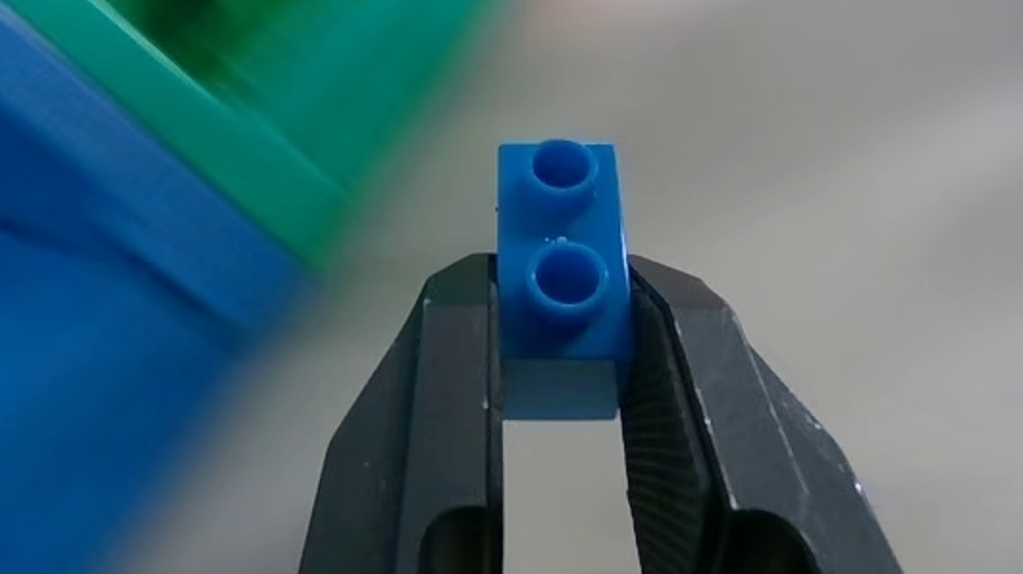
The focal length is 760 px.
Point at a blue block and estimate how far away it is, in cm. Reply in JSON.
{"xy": [561, 270], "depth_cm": 8.6}
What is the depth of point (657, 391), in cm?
7.3
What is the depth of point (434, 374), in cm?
6.9
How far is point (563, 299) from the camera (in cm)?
8.6
